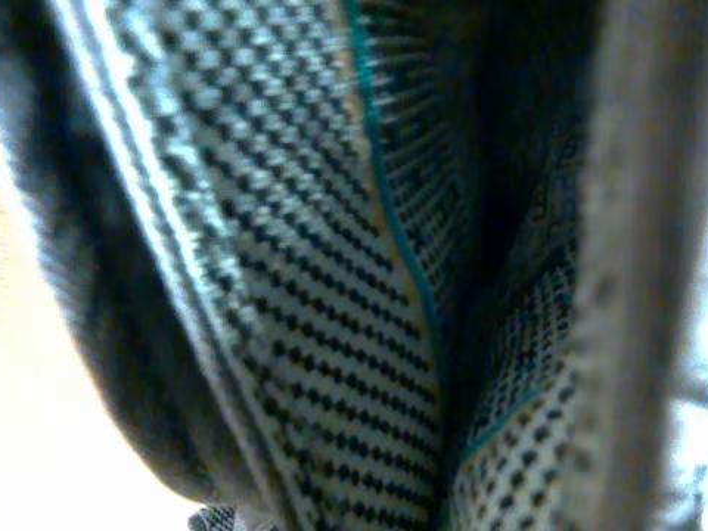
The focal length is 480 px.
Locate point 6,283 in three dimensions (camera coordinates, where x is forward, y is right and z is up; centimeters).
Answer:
(27.5, -18.9, -1.0)

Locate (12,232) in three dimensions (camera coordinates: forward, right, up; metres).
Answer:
(0.264, -0.179, 0.017)

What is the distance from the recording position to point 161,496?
11.81 inches

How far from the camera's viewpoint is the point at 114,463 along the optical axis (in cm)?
30.0

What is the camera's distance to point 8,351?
29.0 cm

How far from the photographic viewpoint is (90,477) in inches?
12.11

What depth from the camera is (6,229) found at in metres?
0.264

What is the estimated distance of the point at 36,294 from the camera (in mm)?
272

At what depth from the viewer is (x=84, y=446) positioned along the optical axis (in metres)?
0.301

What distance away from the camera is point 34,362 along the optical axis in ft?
0.945

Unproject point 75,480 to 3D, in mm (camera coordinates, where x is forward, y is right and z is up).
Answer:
(311, -173, -135)

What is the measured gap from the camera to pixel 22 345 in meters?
0.286
